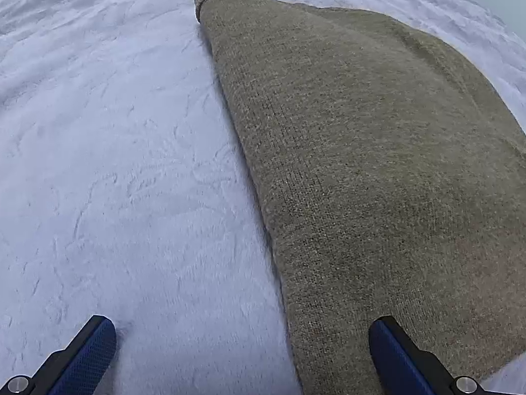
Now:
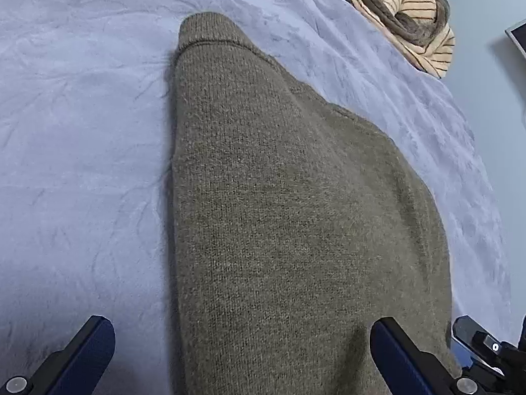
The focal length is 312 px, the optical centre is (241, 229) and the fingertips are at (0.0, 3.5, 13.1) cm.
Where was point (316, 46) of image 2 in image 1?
out of view
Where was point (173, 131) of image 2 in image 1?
[212, 56]
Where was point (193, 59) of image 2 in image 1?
[206, 9]
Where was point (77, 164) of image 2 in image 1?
[153, 89]
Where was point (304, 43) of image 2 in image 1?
out of view
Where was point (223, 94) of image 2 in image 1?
[235, 16]
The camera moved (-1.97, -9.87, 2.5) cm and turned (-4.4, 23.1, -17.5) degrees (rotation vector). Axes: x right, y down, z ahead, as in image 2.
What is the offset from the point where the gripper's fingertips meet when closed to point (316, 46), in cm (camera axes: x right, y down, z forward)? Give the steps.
Match in image 1: out of view, so can't triangulate
Estimated depth ≈ 22.5 cm
Right of the camera ≈ 6.3 cm
Down from the camera ≈ -15.4 cm
Offset = (right, down, depth) - fingertips = (6.3, -15.4, 22.5) - (0.0, 3.5, 13.1) = (6.3, -18.9, 9.4) cm
Between the fingers? no
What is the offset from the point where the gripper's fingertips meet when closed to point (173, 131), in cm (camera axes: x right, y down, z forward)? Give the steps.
Match in image 1: (212, 56)
Lens distortion: too large to triangulate
Estimated depth ≈ 14.6 cm
Right of the camera ≈ -3.4 cm
Down from the camera ≈ -4.8 cm
Offset = (right, down, depth) - fingertips = (-3.4, -4.8, 14.6) - (0.0, 3.5, 13.1) = (-3.4, -8.3, 1.5) cm
Between the fingers? no
